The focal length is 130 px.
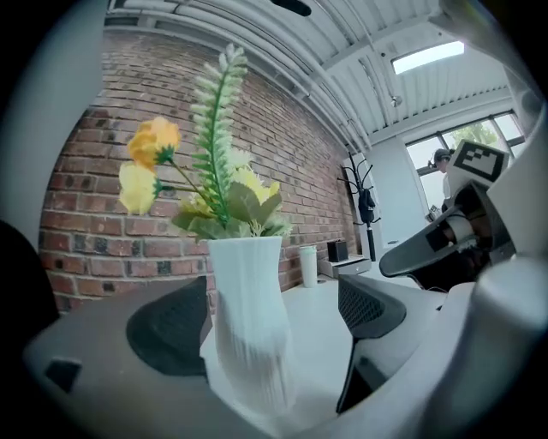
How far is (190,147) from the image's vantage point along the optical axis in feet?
1.345

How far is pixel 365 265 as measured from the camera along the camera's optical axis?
24.36 inches

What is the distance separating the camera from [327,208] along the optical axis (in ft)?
3.402

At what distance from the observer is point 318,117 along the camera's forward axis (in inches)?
63.27

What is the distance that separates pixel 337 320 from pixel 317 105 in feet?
6.811

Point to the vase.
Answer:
[247,317]

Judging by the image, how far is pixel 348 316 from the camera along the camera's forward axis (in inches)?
2.56

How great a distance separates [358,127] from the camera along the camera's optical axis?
1623 millimetres

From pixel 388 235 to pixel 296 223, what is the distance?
2237mm

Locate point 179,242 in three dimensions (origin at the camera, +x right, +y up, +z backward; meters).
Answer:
(-0.298, -0.076, -0.346)

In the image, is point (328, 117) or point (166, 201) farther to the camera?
point (328, 117)

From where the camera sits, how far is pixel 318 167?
1.088 metres

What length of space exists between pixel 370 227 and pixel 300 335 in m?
1.192

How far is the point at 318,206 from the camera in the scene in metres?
0.946

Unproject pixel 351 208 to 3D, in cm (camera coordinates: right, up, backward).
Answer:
(100.2, 12.0, -154.6)

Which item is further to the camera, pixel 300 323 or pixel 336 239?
pixel 336 239

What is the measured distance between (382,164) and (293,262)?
2.791 m

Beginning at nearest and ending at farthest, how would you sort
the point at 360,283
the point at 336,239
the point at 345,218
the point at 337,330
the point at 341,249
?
the point at 360,283
the point at 337,330
the point at 341,249
the point at 336,239
the point at 345,218
